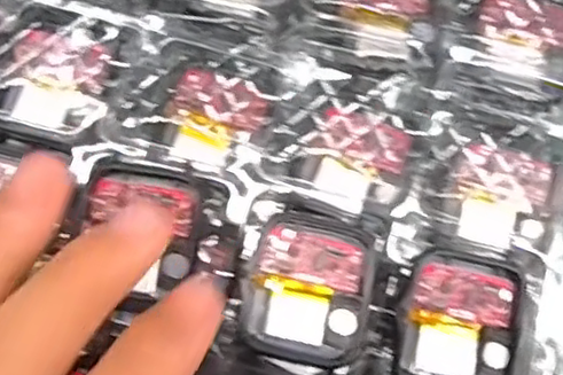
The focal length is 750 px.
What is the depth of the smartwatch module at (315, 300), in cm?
22.6
